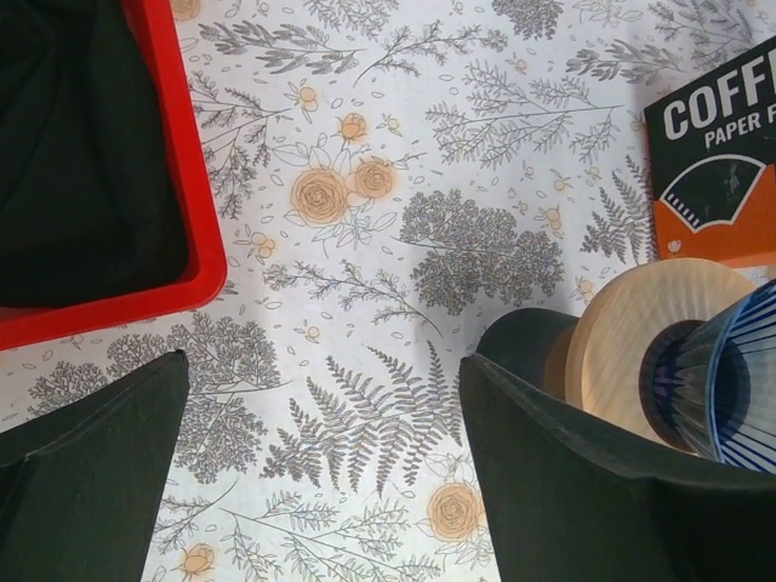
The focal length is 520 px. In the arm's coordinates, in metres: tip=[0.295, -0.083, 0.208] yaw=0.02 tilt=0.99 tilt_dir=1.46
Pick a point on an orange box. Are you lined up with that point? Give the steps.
Orange box: pixel (746, 130)
Where the gripper would land if lowered straight down: (268, 355)
Offset right in the picture ≈ 0.302 m
Offset up in the picture ≈ 0.148 m
Picture right, in the arm's axes = (cos(yaw), sin(yaw)) = (cos(0.02), sin(0.02)) = (1.000, 0.020)
Picture up, in the arm's axes = (-sin(yaw), cos(yaw)) = (-0.020, 1.000)
Move = offset right · picture right + offset up · picture up = 0.302 · (1.000, 0.020) + 0.148 · (-0.020, 1.000) = (0.299, 0.154) m
New position = tip + move = (0.295, -0.083) + (0.299, 0.154) = (0.594, 0.071) m
Length of the move = √(0.299² + 0.154²) = 0.336 m
Lined up (within 0.02 m)? 0.336 ≥ 0.02, so no
